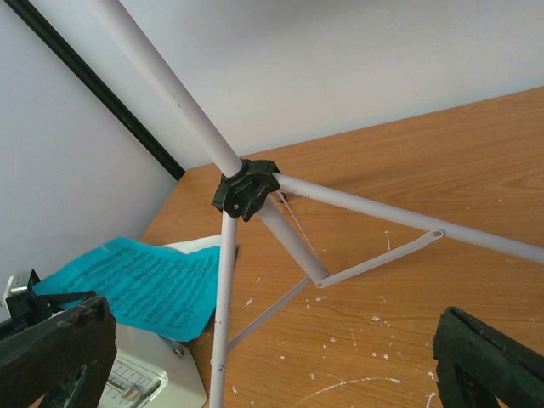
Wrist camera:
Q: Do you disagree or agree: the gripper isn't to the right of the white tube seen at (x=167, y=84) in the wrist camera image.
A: Disagree
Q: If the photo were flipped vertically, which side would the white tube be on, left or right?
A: Left
